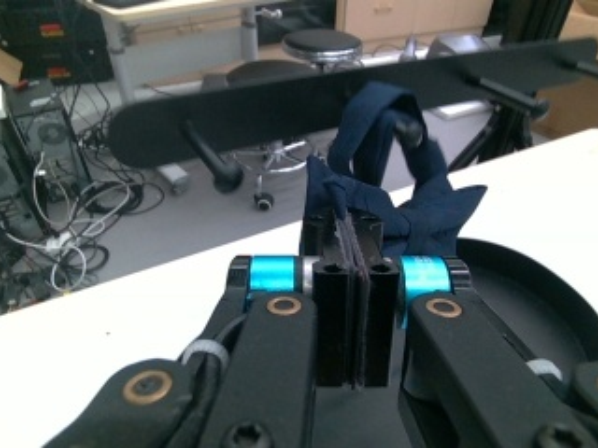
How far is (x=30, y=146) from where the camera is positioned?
1317 millimetres

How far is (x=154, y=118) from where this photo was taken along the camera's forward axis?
0.135m

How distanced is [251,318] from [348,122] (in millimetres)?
108

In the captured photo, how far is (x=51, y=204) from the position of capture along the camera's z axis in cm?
143.7

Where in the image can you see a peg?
(408, 129)

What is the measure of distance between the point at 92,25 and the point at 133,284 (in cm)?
239.9

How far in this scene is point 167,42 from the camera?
1.571 m

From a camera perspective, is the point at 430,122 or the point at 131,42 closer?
the point at 131,42

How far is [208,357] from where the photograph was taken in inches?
2.58

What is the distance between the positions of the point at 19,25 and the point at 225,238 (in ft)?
5.780

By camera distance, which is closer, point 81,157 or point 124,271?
point 124,271

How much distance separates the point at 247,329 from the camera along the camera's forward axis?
0.066 metres

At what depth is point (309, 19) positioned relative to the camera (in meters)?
2.457

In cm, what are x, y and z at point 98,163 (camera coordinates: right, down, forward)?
(-81.8, -24.7, 164.5)

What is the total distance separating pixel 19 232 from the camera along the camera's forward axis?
1.260m

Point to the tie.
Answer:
[432, 211]

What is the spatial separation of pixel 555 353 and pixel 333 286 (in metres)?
0.273

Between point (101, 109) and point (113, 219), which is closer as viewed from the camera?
point (113, 219)

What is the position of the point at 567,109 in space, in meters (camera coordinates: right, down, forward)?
(1.197, -0.513, 1.797)
